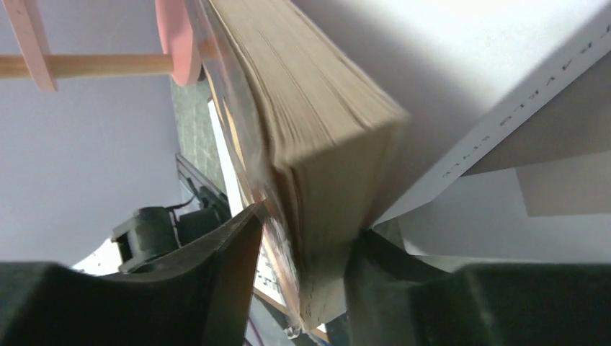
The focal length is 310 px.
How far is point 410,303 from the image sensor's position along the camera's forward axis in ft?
0.15

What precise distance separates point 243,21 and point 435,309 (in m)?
0.10

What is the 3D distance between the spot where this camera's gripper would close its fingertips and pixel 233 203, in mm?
207

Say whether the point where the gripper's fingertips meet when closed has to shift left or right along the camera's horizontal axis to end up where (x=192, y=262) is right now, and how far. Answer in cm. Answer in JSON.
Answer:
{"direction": "left", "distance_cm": 2.4}

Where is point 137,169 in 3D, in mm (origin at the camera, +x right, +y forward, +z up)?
(-391, 702, 4)

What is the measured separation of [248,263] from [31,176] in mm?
707

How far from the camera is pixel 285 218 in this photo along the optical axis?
9.2cm

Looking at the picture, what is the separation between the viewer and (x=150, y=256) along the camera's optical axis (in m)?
0.42

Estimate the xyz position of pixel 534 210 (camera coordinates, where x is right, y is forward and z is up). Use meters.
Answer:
(0.071, 0.098, -0.012)

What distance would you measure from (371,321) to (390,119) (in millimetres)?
49

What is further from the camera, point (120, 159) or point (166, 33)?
point (120, 159)

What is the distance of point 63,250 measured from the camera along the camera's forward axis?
67.3 centimetres

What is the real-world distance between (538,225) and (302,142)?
0.266ft

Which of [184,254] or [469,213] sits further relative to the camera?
[469,213]

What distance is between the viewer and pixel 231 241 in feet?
0.32

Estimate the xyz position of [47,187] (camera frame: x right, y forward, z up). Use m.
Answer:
(-0.529, 0.619, -0.031)

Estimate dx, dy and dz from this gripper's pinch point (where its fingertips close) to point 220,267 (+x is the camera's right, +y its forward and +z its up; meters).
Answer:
(-0.019, -0.062, -0.008)

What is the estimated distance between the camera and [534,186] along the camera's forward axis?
0.318ft

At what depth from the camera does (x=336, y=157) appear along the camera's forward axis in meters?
0.08

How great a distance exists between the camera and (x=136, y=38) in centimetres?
61.7

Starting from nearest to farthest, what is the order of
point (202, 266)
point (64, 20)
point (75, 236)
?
point (202, 266) → point (64, 20) → point (75, 236)

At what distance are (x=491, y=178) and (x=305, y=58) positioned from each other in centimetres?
7.5

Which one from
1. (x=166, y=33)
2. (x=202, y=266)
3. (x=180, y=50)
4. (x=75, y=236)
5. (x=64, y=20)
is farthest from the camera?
(x=75, y=236)

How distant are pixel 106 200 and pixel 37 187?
0.12 metres

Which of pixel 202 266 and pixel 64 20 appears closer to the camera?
pixel 202 266

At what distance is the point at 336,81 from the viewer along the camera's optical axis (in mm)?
85

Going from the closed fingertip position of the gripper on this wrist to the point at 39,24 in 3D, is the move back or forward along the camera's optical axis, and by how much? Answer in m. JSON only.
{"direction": "forward", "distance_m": 0.190}
